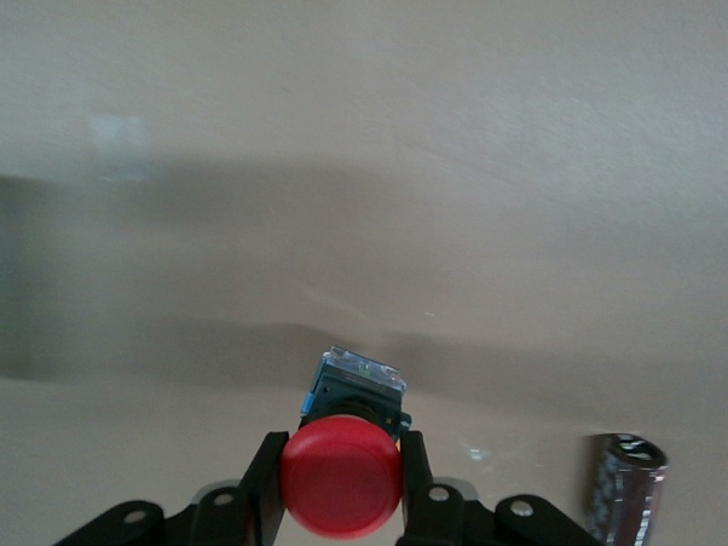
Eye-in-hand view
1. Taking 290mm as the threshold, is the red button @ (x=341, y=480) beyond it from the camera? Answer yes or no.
no
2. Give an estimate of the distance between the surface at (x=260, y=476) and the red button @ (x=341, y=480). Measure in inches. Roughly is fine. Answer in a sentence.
In the real scene, the surface at (x=260, y=476) and the red button @ (x=341, y=480) are separated by 1in, point to point.
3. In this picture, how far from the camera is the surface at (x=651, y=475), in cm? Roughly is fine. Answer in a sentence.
Seen from the camera, the surface at (x=651, y=475) lies at a depth of 24cm.
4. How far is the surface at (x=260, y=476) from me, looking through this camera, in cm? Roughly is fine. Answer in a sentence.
Looking through the camera, the surface at (x=260, y=476) is about 13cm away.
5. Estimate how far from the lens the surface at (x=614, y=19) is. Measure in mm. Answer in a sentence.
From the viewpoint of this photo, the surface at (x=614, y=19) is 209mm away.
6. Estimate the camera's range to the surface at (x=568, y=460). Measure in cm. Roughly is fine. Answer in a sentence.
From the viewpoint of this photo, the surface at (x=568, y=460) is 26cm away.
